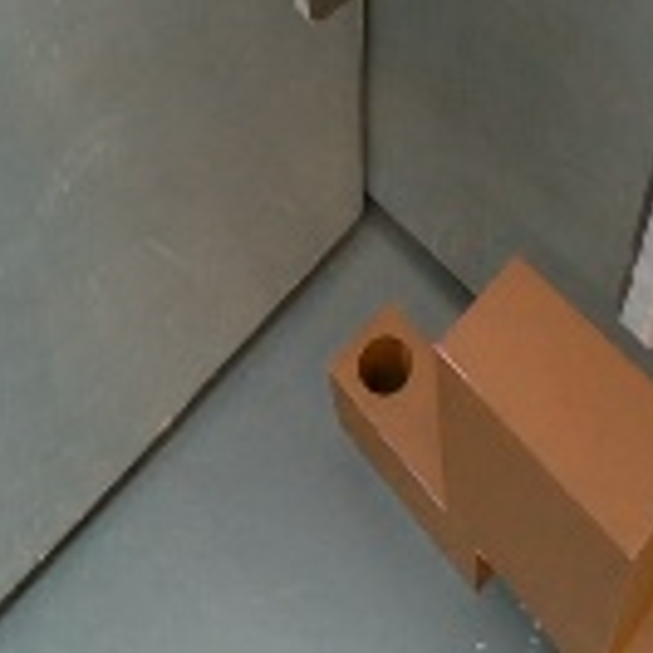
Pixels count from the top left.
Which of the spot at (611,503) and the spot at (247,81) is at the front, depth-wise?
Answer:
spot at (611,503)
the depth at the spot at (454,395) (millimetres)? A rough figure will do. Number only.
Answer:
193
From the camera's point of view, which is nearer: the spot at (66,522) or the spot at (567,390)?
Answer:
spot at (567,390)
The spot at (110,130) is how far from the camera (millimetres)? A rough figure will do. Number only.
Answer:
254
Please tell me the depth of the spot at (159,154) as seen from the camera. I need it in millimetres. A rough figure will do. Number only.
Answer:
269
